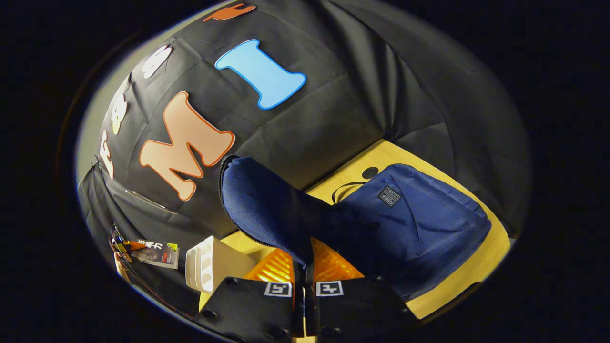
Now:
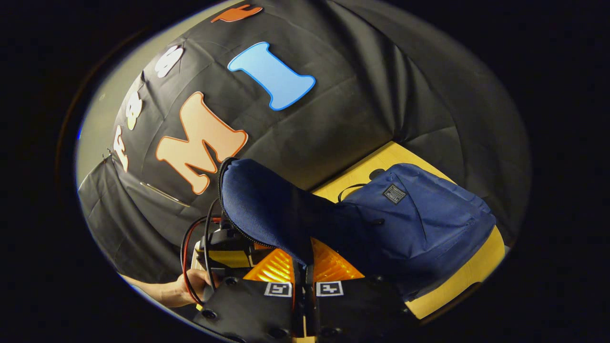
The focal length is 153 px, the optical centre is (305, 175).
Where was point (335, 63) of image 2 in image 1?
[326, 61]
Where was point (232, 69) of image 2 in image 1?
[219, 67]
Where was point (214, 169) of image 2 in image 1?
[200, 174]
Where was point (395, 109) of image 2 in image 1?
[386, 106]
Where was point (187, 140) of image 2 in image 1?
[170, 143]
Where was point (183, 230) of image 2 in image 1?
[172, 238]
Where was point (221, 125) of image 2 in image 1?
[207, 126]
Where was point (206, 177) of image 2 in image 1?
[192, 182]
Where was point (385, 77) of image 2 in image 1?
[376, 75]
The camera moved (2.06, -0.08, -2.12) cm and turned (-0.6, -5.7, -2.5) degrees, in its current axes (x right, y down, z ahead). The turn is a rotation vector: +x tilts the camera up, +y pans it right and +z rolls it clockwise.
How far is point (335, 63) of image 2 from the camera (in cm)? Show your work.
In image 1: (326, 61)
Lens distortion: too large to triangulate
Depth ~ 34.0 cm
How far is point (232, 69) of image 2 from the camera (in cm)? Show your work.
In image 1: (219, 67)
Lens distortion: too large to triangulate
Depth ~ 33.2 cm
